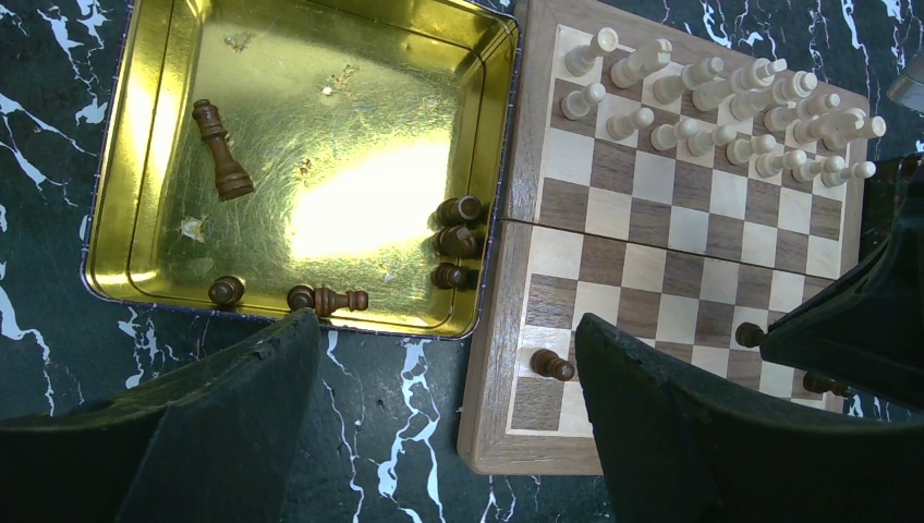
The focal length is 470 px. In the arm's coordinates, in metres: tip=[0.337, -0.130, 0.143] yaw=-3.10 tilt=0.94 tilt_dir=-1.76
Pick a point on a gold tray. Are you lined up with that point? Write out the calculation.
Gold tray: at (357, 87)
Spot straight below the gripper: (381, 303)
Gap right in the image ≈ -0.015 m
Gap up in the image ≈ 0.121 m
Image right, in the arm's axes = (cos(yaw), sin(yaw)) = (cos(-3.10), sin(-3.10)) = (-0.999, -0.042)
Image up, in the arm's axes = (-sin(yaw), cos(yaw)) = (0.042, -0.999)
Move = gap right × image right + gap up × image up = -0.015 × (-0.999, -0.042) + 0.121 × (0.042, -0.999) = (0.020, -0.120) m
Target = tip + move = (0.337, -0.130) + (0.020, -0.120) = (0.357, -0.250) m
Length of the move = √(0.020² + (-0.120)²) = 0.122 m
Lined up (within 0.02 m)? 0.122 ≥ 0.02, so no
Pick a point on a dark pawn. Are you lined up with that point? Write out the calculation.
Dark pawn: at (552, 367)
Spot straight below the gripper: (381, 303)
Gap right in the image ≈ 0.090 m
Gap up in the image ≈ -0.035 m
Image right, in the arm's axes = (cos(yaw), sin(yaw)) = (cos(-3.10), sin(-3.10)) = (-0.999, -0.042)
Image up, in the arm's axes = (-sin(yaw), cos(yaw)) = (0.042, -0.999)
Move = gap right × image right + gap up × image up = 0.090 × (-0.999, -0.042) + (-0.035) × (0.042, -0.999) = (-0.091, 0.031) m
Target = tip + move = (0.337, -0.130) + (-0.091, 0.031) = (0.246, -0.099) m
Length of the move = √((-0.091)² + 0.031²) = 0.096 m
Lined up (within 0.02 m)? 0.096 ≥ 0.02, so no
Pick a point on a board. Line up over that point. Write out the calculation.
Board: at (678, 245)
Spot straight below the gripper: (381, 303)
Gap right in the image ≈ 0.185 m
Gap up in the image ≈ 0.035 m
Image right, in the arm's axes = (cos(yaw), sin(yaw)) = (cos(-3.10), sin(-3.10)) = (-0.999, -0.042)
Image up, in the arm's axes = (-sin(yaw), cos(yaw)) = (0.042, -0.999)
Move = gap right × image right + gap up × image up = 0.185 × (-0.999, -0.042) + 0.035 × (0.042, -0.999) = (-0.183, -0.043) m
Target = tip + move = (0.337, -0.130) + (-0.183, -0.043) = (0.154, -0.173) m
Length of the move = √((-0.183)² + (-0.043)²) = 0.188 m
Lined up before moving (within 0.02 m)? 0.188 ≥ 0.02, so no
